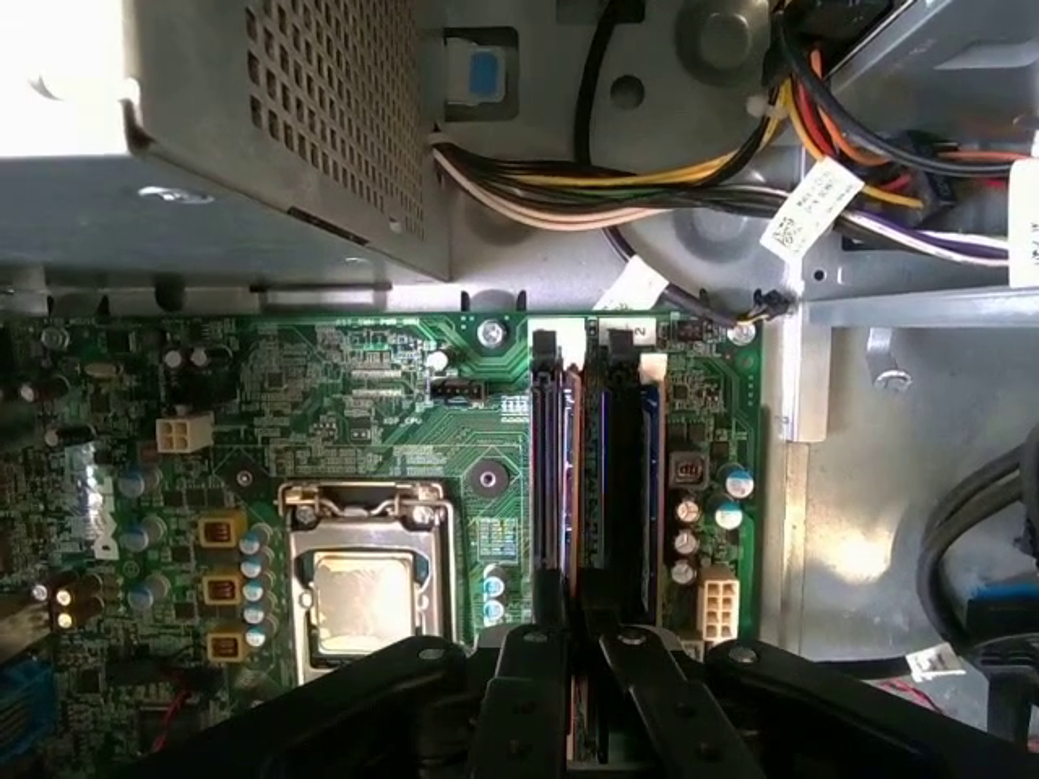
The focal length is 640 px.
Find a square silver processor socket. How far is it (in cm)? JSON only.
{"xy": [362, 612], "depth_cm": 19.5}
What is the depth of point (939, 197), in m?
0.162
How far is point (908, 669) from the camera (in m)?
0.191
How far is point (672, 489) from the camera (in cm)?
18.3
